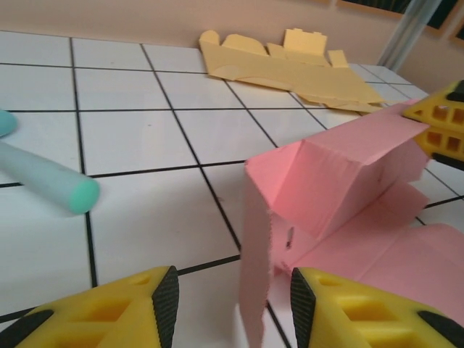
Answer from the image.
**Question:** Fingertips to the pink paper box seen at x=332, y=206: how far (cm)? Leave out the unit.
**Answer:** 7.7

